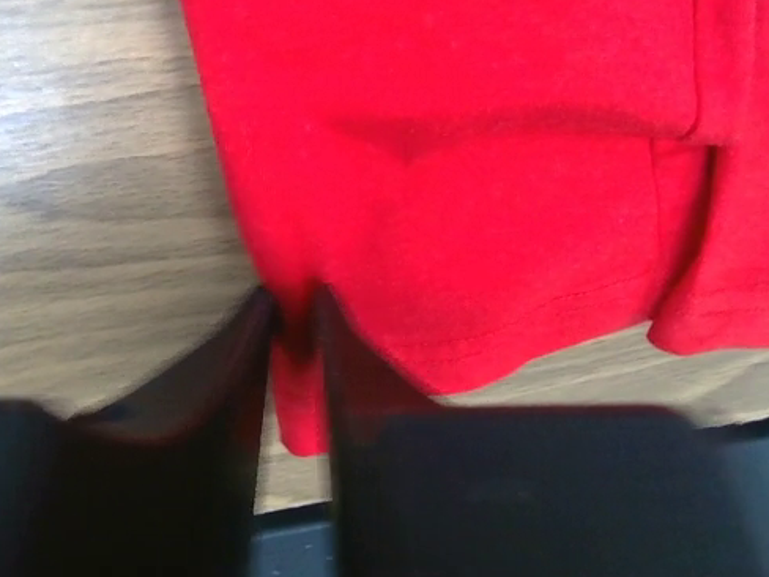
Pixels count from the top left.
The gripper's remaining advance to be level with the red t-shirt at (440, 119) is 21 mm.
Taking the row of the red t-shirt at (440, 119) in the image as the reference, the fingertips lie below it.
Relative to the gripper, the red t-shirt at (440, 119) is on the right.
